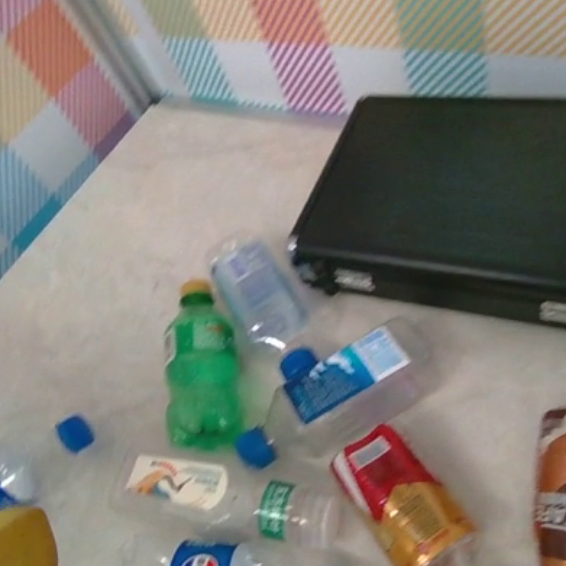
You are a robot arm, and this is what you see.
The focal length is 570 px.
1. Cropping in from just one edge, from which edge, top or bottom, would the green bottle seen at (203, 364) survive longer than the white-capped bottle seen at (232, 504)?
bottom
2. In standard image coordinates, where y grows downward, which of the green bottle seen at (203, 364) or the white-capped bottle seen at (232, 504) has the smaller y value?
the green bottle
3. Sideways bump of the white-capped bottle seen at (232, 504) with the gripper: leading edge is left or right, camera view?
left
